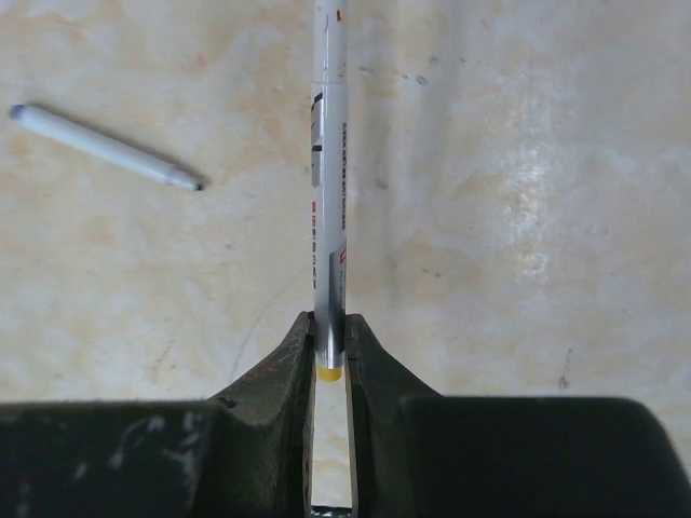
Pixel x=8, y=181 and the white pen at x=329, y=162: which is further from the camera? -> pixel x=8, y=181
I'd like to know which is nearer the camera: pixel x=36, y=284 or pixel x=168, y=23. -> pixel x=168, y=23
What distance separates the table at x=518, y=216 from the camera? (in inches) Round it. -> 6 inches
